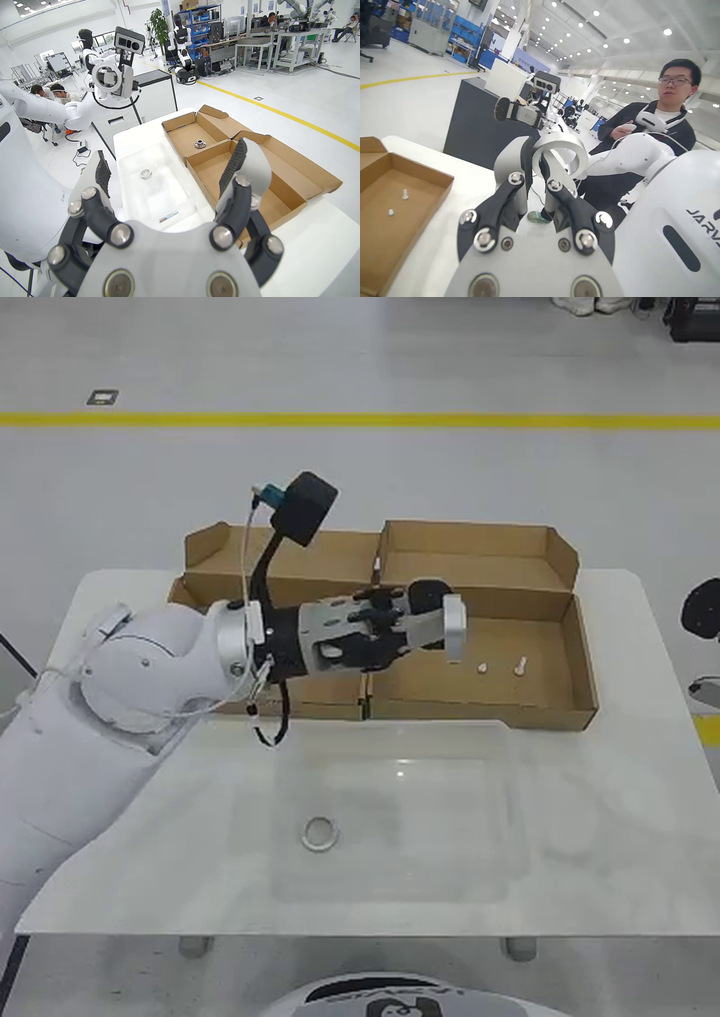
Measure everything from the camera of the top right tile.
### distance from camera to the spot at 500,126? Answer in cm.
114.4 centimeters.

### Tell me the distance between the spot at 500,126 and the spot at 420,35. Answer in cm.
576.3 centimeters.

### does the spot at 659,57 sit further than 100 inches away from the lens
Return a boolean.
True

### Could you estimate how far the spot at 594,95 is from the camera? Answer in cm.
711.0 centimeters.

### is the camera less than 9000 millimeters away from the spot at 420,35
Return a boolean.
True

